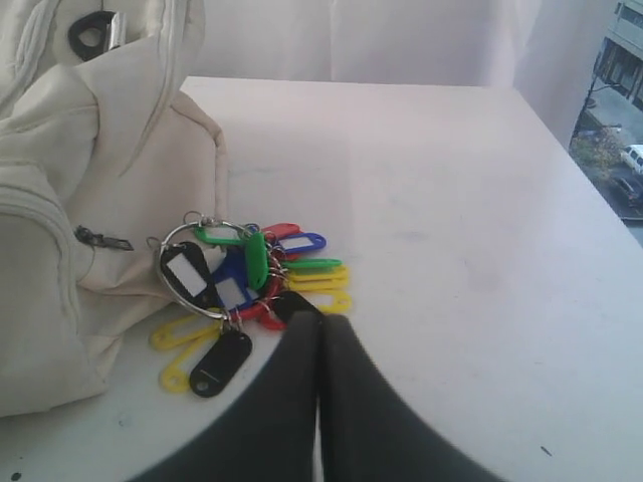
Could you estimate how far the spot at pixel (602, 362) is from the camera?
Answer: Roughly 31.3 centimetres.
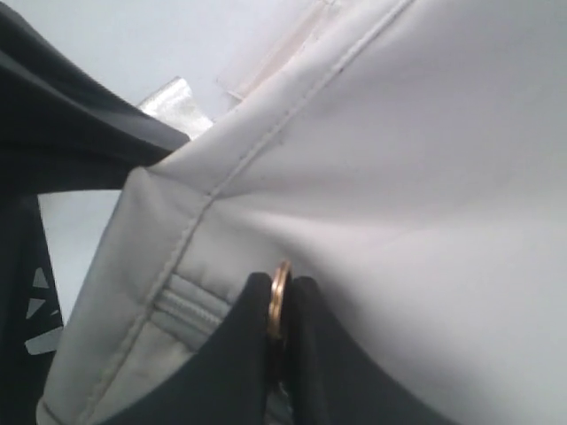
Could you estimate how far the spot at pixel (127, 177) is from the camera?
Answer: Roughly 14.4 centimetres.
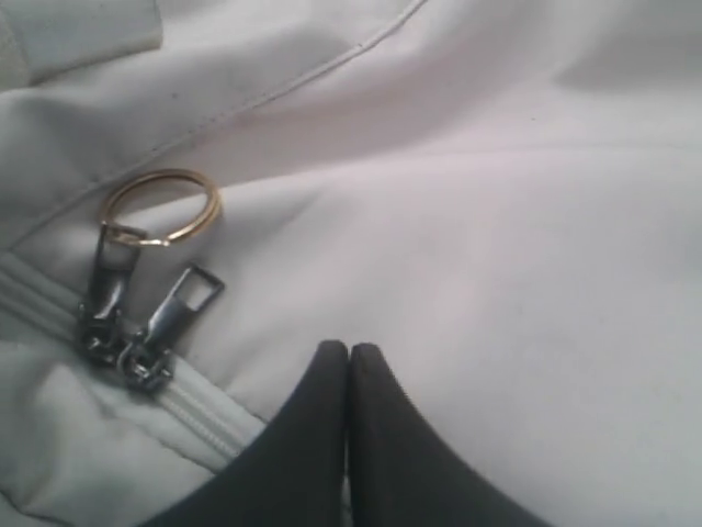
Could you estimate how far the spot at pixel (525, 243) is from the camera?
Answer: Roughly 18.8 centimetres.
